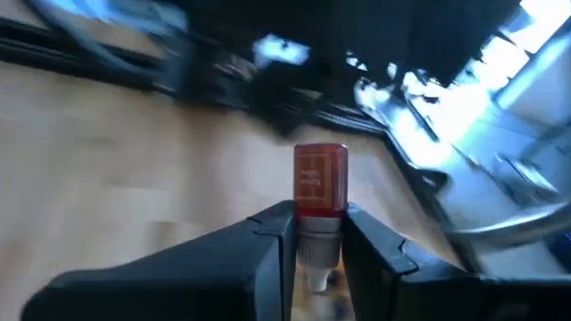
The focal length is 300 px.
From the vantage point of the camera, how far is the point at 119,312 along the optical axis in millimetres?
37

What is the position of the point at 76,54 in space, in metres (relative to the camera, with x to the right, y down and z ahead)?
(-0.279, -0.141, 0.407)

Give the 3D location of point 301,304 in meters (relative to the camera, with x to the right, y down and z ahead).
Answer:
(0.015, 0.134, 0.277)

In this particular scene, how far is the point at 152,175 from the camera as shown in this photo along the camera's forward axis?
0.337 meters

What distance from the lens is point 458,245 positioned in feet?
1.447

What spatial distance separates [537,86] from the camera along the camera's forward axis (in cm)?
339.1

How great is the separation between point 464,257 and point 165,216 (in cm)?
40.9

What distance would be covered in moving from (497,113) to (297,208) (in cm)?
440.4

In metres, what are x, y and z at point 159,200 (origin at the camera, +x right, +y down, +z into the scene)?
(-0.132, 0.042, 0.318)

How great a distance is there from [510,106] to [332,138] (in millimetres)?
4073

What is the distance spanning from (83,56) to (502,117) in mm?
4348

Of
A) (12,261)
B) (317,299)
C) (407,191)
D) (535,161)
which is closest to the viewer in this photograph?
(12,261)

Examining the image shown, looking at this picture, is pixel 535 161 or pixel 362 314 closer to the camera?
pixel 362 314

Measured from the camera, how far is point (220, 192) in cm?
35.8

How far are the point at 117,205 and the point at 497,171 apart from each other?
3425mm

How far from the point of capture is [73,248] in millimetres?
253

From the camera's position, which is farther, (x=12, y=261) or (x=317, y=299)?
(x=317, y=299)

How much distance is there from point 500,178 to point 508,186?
0.354 ft

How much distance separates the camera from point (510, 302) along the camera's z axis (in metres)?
0.036

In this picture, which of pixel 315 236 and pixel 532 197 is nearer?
pixel 315 236

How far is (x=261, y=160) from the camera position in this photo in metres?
0.427

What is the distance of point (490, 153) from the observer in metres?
3.041

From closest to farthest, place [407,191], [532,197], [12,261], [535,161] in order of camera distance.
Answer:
[12,261], [407,191], [532,197], [535,161]
